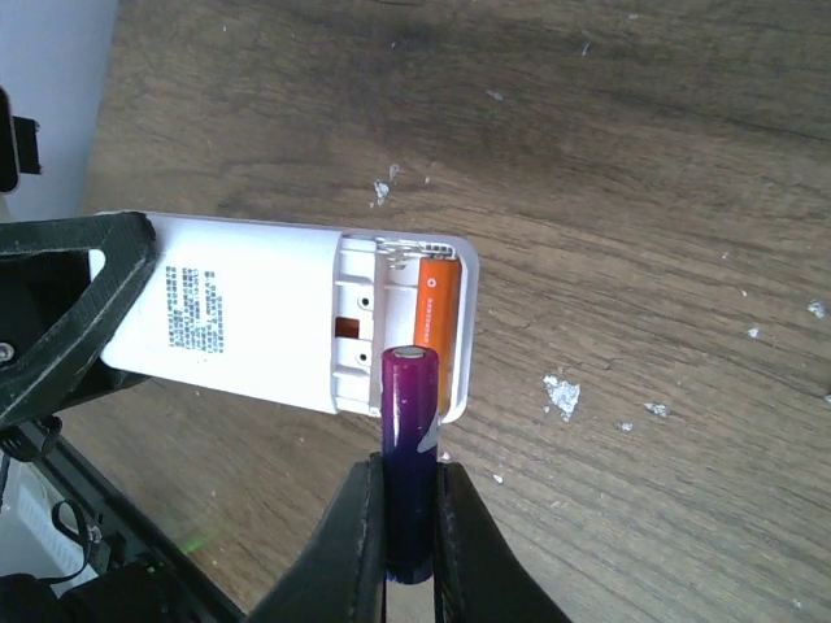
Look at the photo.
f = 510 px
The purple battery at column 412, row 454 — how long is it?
around 42 millimetres

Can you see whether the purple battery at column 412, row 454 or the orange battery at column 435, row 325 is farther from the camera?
the orange battery

